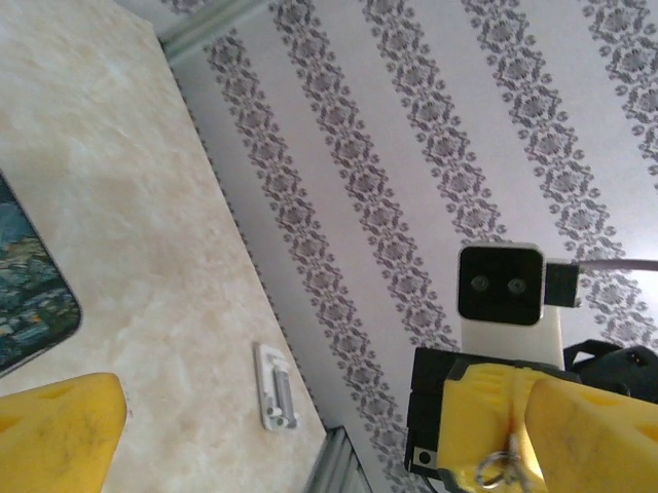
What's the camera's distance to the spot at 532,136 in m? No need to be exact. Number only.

0.59

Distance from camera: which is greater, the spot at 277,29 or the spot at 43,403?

spot at 277,29

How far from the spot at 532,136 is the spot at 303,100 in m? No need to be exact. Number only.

0.36

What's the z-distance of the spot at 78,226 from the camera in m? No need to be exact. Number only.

0.35

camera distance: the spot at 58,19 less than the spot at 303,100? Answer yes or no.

Yes

